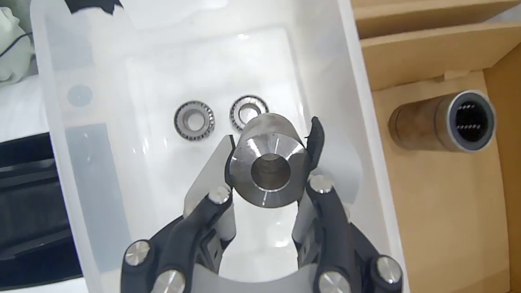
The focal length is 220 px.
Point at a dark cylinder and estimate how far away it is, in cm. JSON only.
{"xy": [440, 125], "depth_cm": 16.7}
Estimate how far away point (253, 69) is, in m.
0.224
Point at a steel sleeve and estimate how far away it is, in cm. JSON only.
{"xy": [270, 173], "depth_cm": 10.7}
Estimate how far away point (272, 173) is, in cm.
10.6
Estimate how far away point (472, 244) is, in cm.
23.3
